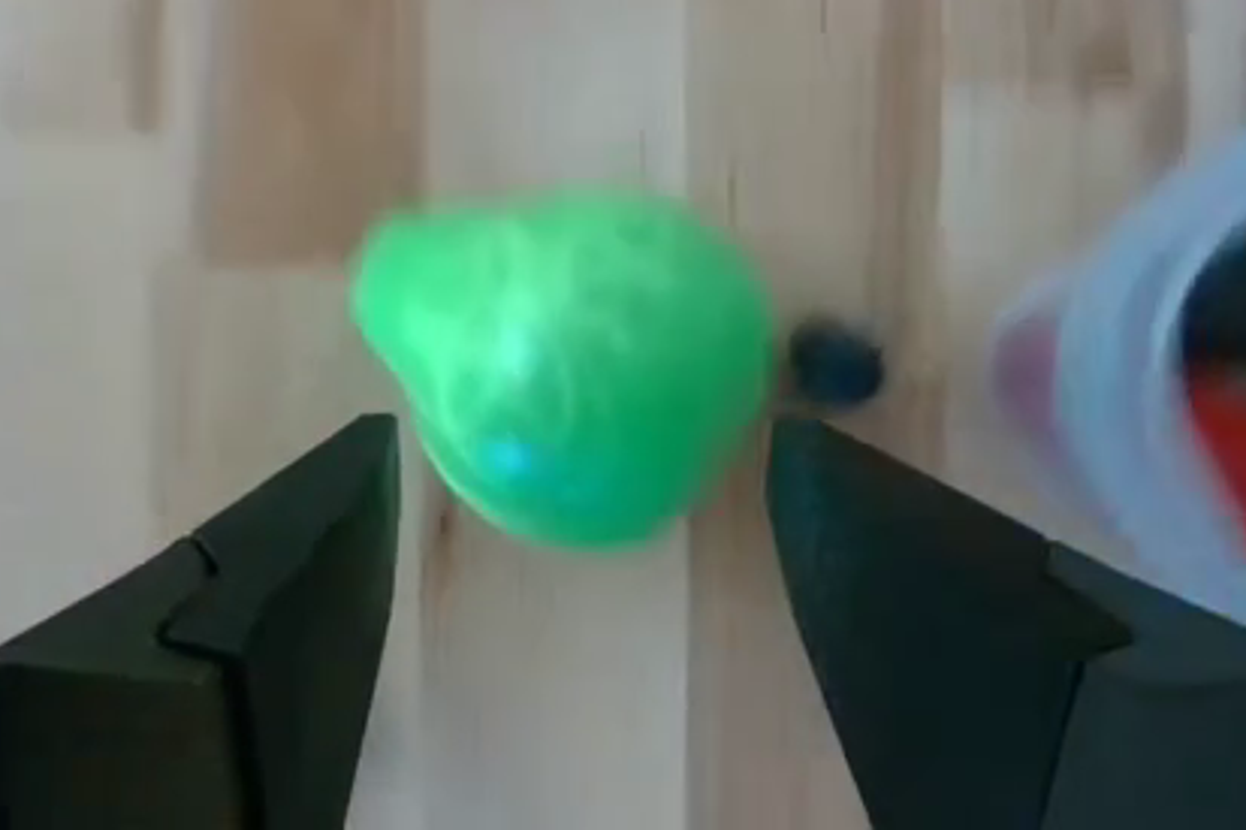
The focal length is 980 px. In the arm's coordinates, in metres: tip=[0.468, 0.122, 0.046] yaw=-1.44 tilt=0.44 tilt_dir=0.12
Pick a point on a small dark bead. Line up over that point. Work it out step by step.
Small dark bead: at (840, 360)
Spot straight below the gripper: (598, 460)
Offset right in the picture ≈ 0.042 m
Offset up in the picture ≈ 0.013 m
Picture right, in the arm's axes = (cos(yaw), sin(yaw)) = (cos(-1.44), sin(-1.44)) = (0.130, -0.991)
Picture up, in the arm's axes = (-sin(yaw), cos(yaw)) = (0.991, 0.130)
Move = offset right × picture right + offset up × picture up = 0.042 × (0.130, -0.991) + 0.013 × (0.991, 0.130) = (0.018, -0.040) m
Goal = tip + move = (0.468, 0.122) + (0.018, -0.040) = (0.486, 0.082) m
Length of the move = √(0.018² + (-0.040)²) = 0.044 m
Already lined up (within 0.02 m)? 0.044 ≥ 0.02, so no
